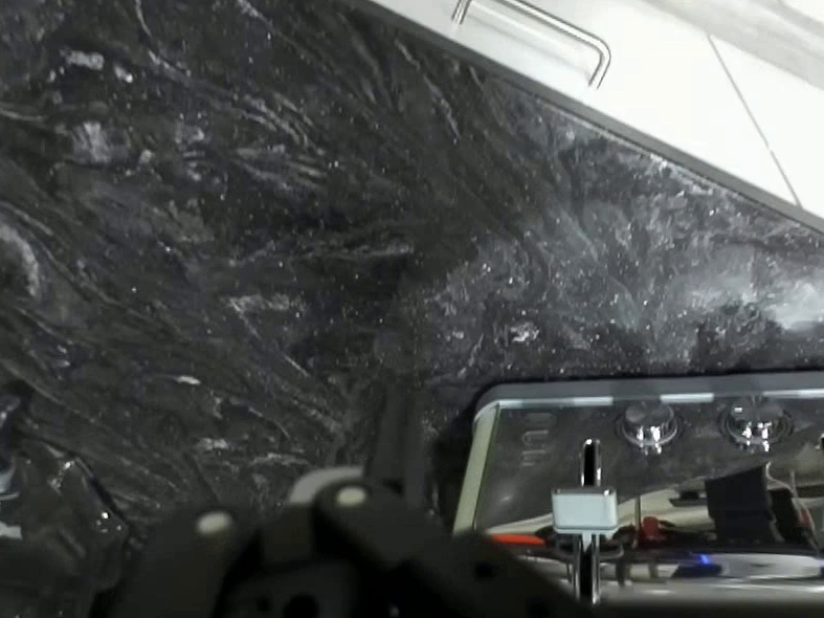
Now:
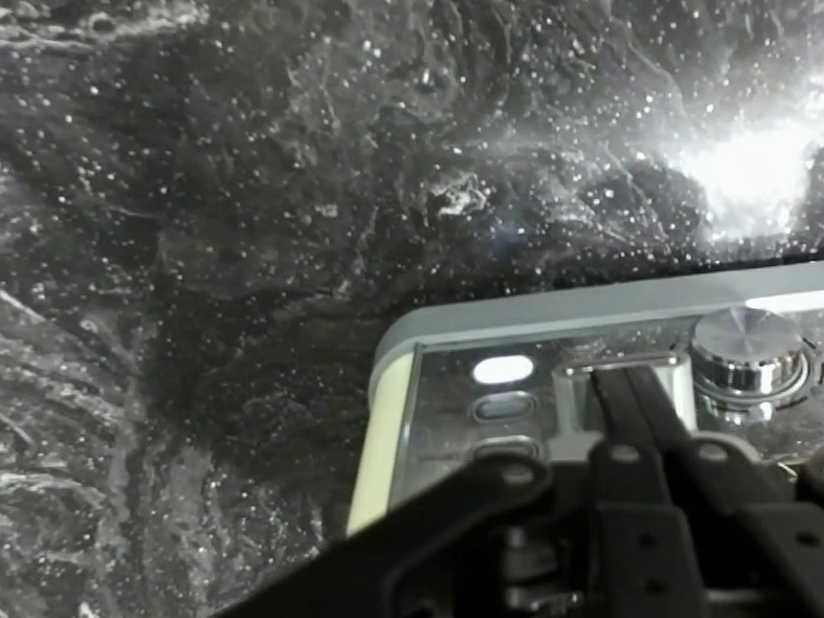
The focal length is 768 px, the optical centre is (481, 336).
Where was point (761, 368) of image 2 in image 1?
[654, 429]
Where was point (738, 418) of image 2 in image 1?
[645, 451]
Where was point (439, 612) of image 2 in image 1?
on the gripper
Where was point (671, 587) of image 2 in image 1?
on the gripper
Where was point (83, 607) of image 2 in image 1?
hidden
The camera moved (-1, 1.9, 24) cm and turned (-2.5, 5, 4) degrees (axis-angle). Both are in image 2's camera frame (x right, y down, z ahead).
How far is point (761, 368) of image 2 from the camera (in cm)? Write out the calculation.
In image 1: (654, 429)
Lens distortion: small
Corrected for the turn = (654, 429) rotated by (2.5, -5, -4) degrees = (589, 384)
Parallax in x = 589 - 761 = -172 px
Pixels from centre = 589 - 481 = 108 px
Depth = (focal length · move right - pixels from centre · move ahead) / parallax = (768 · (-1) - 108 · 24) / (-172) = (-768 - 2592) / (-172) = -3360 / (-172) = 19.5 cm
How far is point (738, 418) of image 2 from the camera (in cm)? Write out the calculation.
In image 1: (645, 451)
Lens distortion: small
Corrected for the turn = (645, 451) rotated by (2.5, -5, -4) degrees = (582, 406)
Parallax in x = 582 - 738 = -156 px
Pixels from centre = 582 - 481 = 101 px
Depth = (focal length · move right - pixels from centre · move ahead) / parallax = (768 · (-1) - 101 · 24) / (-156) = (-768 - 2424) / (-156) = -3192 / (-156) = 20.5 cm
